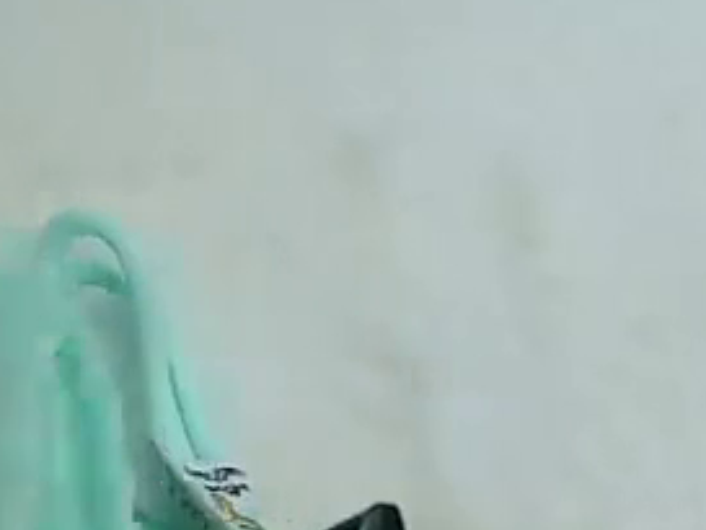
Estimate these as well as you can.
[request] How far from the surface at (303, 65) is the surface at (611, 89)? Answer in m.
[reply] 0.066 metres
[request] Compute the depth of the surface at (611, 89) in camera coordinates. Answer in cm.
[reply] 25.2 centimetres
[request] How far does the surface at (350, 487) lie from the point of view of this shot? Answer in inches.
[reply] 8.1 inches
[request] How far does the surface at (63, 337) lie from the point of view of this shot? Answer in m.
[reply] 0.214 metres
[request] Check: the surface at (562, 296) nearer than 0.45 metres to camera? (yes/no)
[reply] Yes
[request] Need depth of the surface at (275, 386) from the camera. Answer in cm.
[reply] 21.8 centimetres
